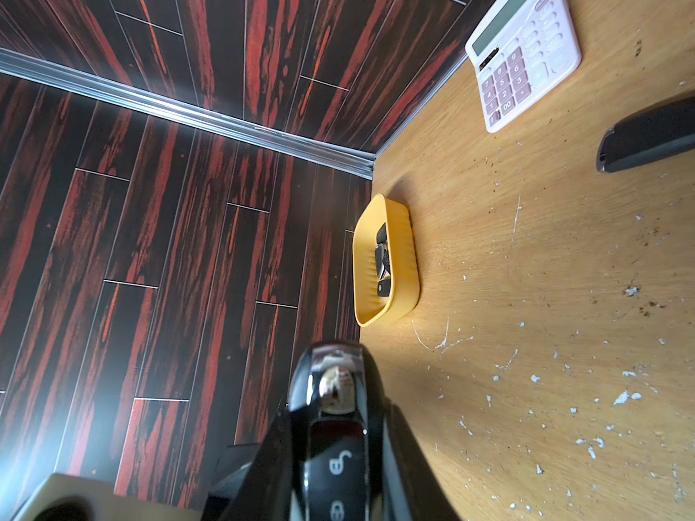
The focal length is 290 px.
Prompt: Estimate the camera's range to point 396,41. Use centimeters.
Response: 53.6

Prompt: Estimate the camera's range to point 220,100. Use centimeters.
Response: 70.4

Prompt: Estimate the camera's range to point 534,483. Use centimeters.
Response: 30.4

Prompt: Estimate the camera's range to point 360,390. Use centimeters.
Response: 7.6

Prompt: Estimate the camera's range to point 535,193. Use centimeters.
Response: 35.2

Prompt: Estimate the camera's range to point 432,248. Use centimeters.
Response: 51.9

